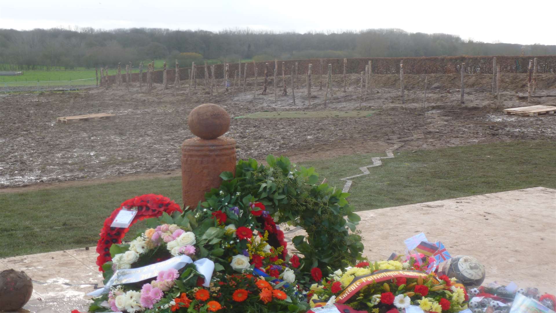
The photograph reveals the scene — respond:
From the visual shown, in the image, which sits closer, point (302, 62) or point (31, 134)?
point (31, 134)

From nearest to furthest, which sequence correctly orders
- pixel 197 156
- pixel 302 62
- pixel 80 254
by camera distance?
pixel 197 156 → pixel 80 254 → pixel 302 62

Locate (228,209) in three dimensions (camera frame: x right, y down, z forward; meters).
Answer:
(-0.28, 0.30, 2.98)

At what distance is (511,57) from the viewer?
27844mm

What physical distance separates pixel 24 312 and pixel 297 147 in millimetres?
10080

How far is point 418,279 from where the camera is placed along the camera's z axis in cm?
276

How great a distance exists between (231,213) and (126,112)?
21.4 meters

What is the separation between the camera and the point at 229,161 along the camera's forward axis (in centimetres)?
316

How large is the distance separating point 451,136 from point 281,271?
12038 millimetres

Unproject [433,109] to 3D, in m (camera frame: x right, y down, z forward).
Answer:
(6.01, -1.83, 20.05)

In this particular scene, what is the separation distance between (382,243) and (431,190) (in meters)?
3.45

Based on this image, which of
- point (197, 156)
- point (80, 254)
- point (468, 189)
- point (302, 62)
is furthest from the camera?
point (302, 62)

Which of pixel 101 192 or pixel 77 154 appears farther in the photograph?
pixel 77 154

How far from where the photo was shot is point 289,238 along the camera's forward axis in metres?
4.98

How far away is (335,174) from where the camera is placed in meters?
9.23

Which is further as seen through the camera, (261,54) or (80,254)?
(261,54)

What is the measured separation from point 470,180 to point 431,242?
186 inches

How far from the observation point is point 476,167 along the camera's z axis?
32.1 ft

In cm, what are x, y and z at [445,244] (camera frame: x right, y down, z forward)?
(149, 78, 462)

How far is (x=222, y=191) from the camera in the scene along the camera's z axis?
10.0 feet

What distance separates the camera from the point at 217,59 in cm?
7738

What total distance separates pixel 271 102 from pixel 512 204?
67.6ft

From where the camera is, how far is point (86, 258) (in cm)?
443
